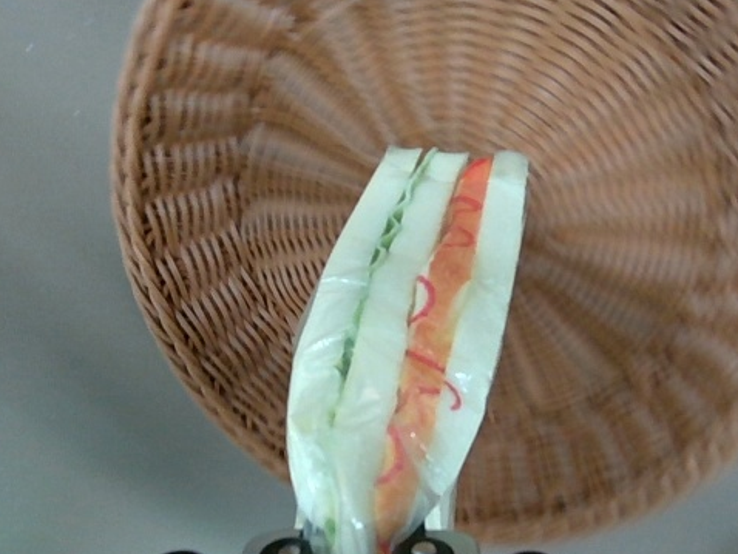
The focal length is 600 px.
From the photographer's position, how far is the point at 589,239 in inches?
10.14

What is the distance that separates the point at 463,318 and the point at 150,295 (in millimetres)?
167

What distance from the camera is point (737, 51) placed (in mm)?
210

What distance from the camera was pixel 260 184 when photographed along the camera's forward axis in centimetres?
29.2

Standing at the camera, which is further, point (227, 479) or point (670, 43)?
point (227, 479)

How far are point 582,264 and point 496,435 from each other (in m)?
0.095

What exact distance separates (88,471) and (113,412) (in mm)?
51

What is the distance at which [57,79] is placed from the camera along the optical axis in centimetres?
31.7

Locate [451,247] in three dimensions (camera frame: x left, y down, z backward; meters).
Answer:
(-0.024, -0.008, -0.173)

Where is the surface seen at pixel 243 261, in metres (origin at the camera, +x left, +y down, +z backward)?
(0.062, -0.007, -0.304)

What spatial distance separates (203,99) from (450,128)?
0.106 meters

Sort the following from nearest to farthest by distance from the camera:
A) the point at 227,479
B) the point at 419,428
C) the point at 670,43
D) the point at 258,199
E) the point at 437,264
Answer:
1. the point at 419,428
2. the point at 437,264
3. the point at 670,43
4. the point at 258,199
5. the point at 227,479

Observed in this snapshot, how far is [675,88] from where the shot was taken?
9.19 inches

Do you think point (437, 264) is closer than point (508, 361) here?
Yes

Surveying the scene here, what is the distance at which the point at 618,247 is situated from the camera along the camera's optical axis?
0.254 m

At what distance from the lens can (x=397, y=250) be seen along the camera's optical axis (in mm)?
173

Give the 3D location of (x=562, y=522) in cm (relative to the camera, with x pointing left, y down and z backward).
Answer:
(-8.6, 10.9, -25.2)

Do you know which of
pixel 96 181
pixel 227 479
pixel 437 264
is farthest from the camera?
pixel 227 479

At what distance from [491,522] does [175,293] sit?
178mm

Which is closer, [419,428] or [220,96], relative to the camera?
[419,428]

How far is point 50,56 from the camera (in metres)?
0.315

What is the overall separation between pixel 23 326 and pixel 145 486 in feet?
0.394

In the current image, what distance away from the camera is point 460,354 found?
151mm
